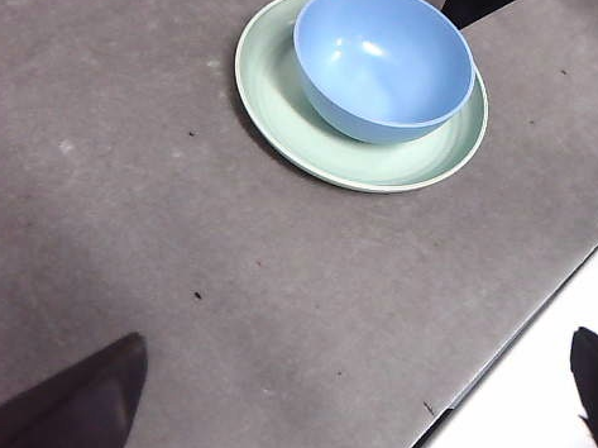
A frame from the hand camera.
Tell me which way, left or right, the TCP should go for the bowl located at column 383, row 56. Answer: Measured against the claw, the bowl located at column 383, row 56 lies right.
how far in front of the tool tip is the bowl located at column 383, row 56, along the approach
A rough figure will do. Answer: Only counting the approach direction, the bowl located at column 383, row 56 is forward of the fingertip plane by 39 centimeters.
